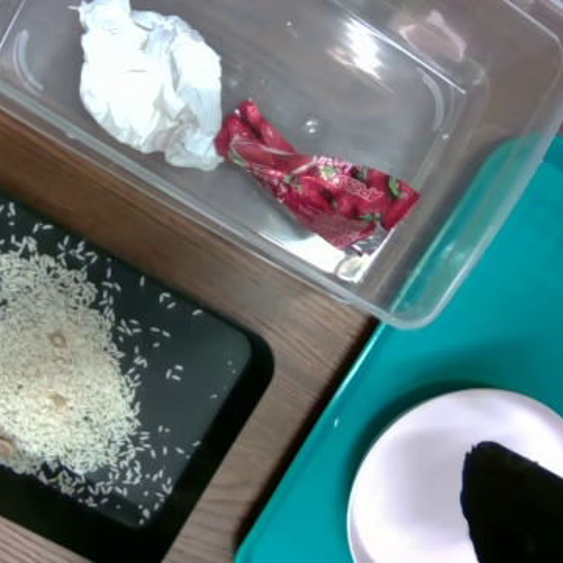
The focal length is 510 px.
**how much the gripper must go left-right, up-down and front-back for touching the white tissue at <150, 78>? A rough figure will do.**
Left: 44 mm, up: 48 mm, forward: 257 mm

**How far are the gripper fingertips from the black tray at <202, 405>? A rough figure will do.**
276 mm

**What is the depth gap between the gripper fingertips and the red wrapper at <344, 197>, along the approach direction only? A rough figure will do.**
229 mm

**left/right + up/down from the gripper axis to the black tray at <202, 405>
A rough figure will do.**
Left: 16 mm, down: 168 mm

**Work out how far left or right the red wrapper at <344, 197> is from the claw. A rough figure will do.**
Right: 73 mm

